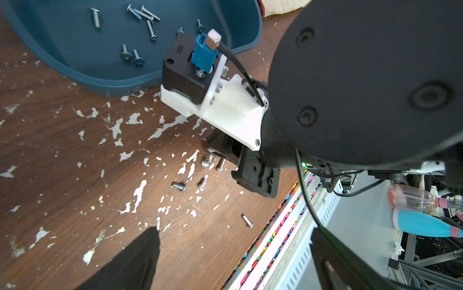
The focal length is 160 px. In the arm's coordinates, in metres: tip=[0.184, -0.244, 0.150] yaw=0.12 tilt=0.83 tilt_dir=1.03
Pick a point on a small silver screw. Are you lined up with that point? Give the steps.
Small silver screw: pixel (177, 185)
Going straight down, the gripper lands at: (174, 200)
Gap right in the image ≈ 0.002 m
Gap up in the image ≈ 0.017 m
Image right, in the arm's axes = (cos(yaw), sin(yaw)) = (cos(0.12), sin(0.12)) = (0.993, 0.120)
Image up, in the arm's axes = (-sin(yaw), cos(yaw)) = (-0.120, 0.993)
Move = gap right · image right + gap up · image up = 0.002 · (0.993, 0.120) + 0.017 · (-0.120, 0.993) = (0.000, 0.017) m
New position = tip + move = (0.184, -0.244) + (0.000, 0.017) = (0.184, -0.227) m
Length of the move = √(0.000² + 0.017²) = 0.017 m
Lined up (within 0.02 m)? 0.017 < 0.02, so yes
